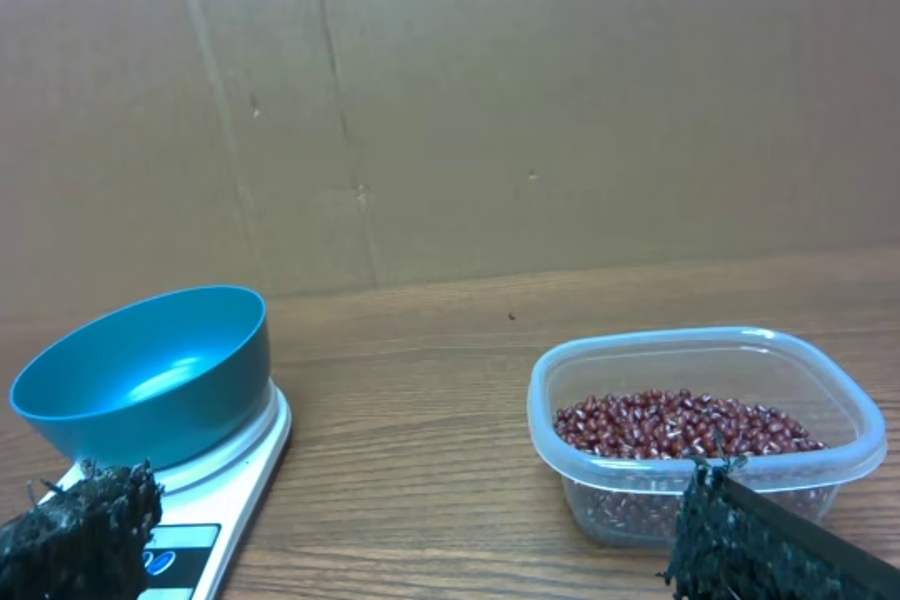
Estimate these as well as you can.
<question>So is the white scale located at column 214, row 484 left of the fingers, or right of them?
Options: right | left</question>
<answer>left</answer>
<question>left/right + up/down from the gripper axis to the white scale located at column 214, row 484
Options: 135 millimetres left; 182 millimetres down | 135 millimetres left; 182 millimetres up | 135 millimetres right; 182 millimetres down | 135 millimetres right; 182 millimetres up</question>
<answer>135 millimetres left; 182 millimetres down</answer>
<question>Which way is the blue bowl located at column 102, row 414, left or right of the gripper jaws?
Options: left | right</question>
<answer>left</answer>
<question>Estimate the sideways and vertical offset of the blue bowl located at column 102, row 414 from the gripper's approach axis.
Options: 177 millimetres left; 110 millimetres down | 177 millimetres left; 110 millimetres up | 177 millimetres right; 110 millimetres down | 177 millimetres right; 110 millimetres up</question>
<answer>177 millimetres left; 110 millimetres down</answer>
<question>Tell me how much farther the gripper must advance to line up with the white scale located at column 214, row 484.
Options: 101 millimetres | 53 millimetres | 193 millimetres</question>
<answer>193 millimetres</answer>
